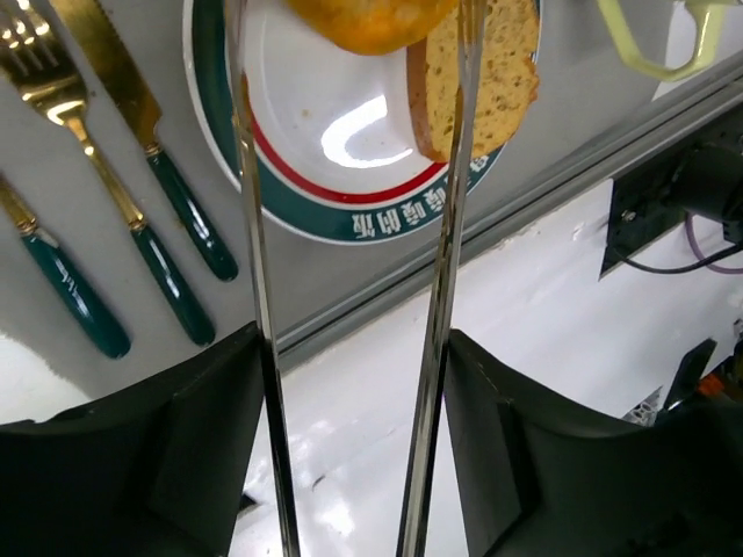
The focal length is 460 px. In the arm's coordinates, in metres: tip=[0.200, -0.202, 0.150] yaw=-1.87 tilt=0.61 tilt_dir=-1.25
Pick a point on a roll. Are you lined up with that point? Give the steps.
Roll: pixel (366, 17)
Going straight down, the gripper lands at: (250, 214)
Error right in the picture ≈ 0.052 m
Error up in the picture ≈ 0.089 m
Picture right, in the arm's axes = (cos(yaw), sin(yaw)) = (cos(-1.87), sin(-1.87)) = (-0.295, -0.956)
Picture up, in the arm's axes = (-sin(yaw), cos(yaw)) = (0.956, -0.295)
Move = error right × picture right + error up × picture up = 0.052 × (-0.295, -0.956) + 0.089 × (0.956, -0.295) = (0.070, -0.076) m
Goal = tip + move = (0.200, -0.202) + (0.070, -0.076) = (0.270, -0.278) m
Length of the move = √(0.070² + (-0.076)²) = 0.103 m
Lined up (within 0.02 m)? 0.103 ≥ 0.02, so no
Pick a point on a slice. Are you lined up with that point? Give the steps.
Slice: pixel (487, 70)
Going straight down, the gripper lands at: (250, 214)
Error right in the picture ≈ 0.134 m
Error up in the picture ≈ 0.064 m
Picture right, in the arm's axes = (cos(yaw), sin(yaw)) = (cos(-1.87), sin(-1.87)) = (-0.295, -0.956)
Picture up, in the arm's axes = (-sin(yaw), cos(yaw)) = (0.956, -0.295)
Move = error right × picture right + error up × picture up = 0.134 × (-0.295, -0.956) + 0.064 × (0.956, -0.295) = (0.022, -0.147) m
Goal = tip + move = (0.200, -0.202) + (0.022, -0.147) = (0.222, -0.349) m
Length of the move = √(0.022² + (-0.147)²) = 0.149 m
Lined up (within 0.02 m)? 0.149 ≥ 0.02, so no
